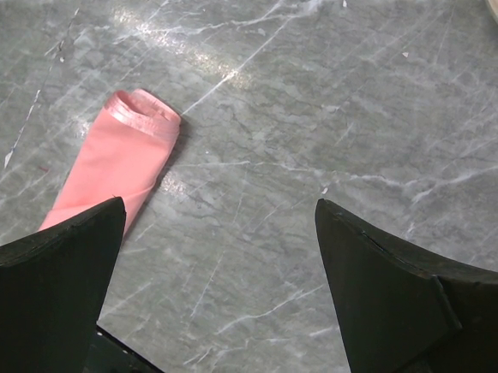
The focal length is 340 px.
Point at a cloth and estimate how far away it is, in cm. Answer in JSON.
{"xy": [133, 133], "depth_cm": 34.5}
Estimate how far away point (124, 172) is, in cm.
35.6
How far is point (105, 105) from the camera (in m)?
0.344
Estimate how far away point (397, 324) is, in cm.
7.7
